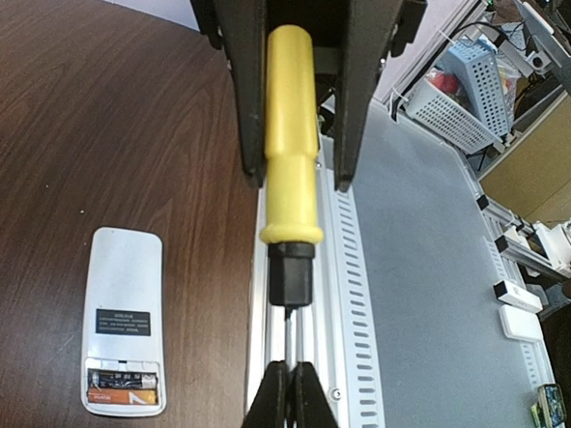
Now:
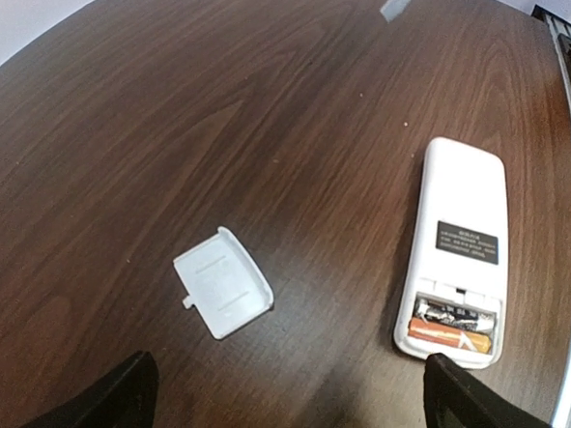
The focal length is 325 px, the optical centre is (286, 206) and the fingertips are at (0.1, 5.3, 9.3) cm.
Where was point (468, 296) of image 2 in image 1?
[129, 364]
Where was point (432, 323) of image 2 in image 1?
[105, 389]
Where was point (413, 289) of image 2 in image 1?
[85, 367]
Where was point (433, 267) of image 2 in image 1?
[97, 348]
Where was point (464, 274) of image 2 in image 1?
[123, 349]
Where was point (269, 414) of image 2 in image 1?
out of view
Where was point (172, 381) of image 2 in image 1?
out of view
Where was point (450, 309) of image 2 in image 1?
[118, 376]
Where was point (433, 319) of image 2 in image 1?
[106, 386]
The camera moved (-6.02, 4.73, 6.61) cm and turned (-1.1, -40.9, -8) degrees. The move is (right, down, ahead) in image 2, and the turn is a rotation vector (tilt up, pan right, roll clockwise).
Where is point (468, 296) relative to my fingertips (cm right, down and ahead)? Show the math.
Same point in image 1: (129, 364)
Lens distortion: too large to triangulate
Depth ≈ 13.4 cm
Right of the camera ≈ 8.6 cm
Down from the camera ≈ 4.2 cm
Offset = (right, down, depth) − fingertips = (8.6, 4.2, 13.4) − (0.1, 5.3, 9.3) = (8.5, -1.1, 4.1) cm
Between the fingers? no
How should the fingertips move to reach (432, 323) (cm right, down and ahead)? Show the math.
Same point in image 1: (105, 389)
Lens distortion: too large to triangulate
Depth ≈ 13.1 cm
Right of the camera ≈ 6.6 cm
Down from the camera ≈ 5.3 cm
Offset = (right, down, depth) − fingertips = (6.6, 5.3, 13.1) − (0.1, 5.3, 9.3) = (6.5, 0.0, 3.8) cm
Between the fingers? no
